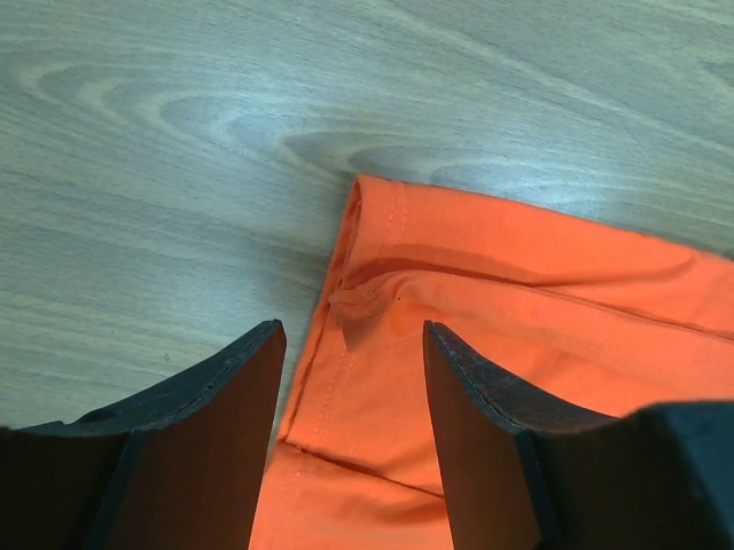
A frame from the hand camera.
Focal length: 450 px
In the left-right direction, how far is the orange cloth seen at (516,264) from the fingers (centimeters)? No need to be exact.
That's 7 cm right.
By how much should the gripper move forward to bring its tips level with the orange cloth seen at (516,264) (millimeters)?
The orange cloth seen at (516,264): 52 mm.
